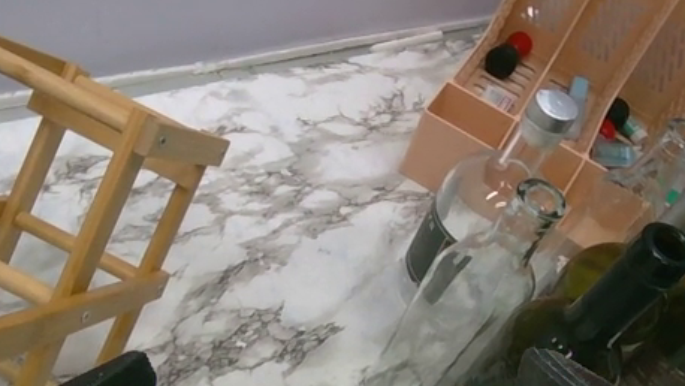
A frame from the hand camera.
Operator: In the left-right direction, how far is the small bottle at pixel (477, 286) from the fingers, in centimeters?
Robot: 7.6 cm right
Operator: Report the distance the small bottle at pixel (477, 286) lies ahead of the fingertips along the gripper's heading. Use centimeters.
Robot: 16.8 cm
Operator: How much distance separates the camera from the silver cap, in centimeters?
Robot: 43.9 cm
